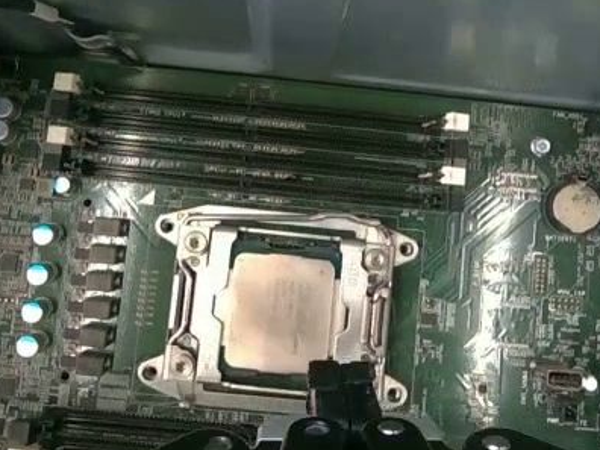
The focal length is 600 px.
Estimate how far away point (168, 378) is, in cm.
22.4
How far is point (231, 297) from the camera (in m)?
0.226
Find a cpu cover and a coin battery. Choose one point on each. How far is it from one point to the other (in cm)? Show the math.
Cpu cover: pixel (194, 303), depth: about 22.7 cm
Coin battery: pixel (571, 203), depth: about 23.7 cm
Offset across the image: about 15.2 cm
Depth offset = 23.7 - 22.7 = 1.0 cm
Straight-line distance = sqrt(offset across the image^2 + depth offset^2) = sqrt(15.2^2 + 1.0^2) = 15.2 cm
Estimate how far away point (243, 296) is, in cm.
22.6
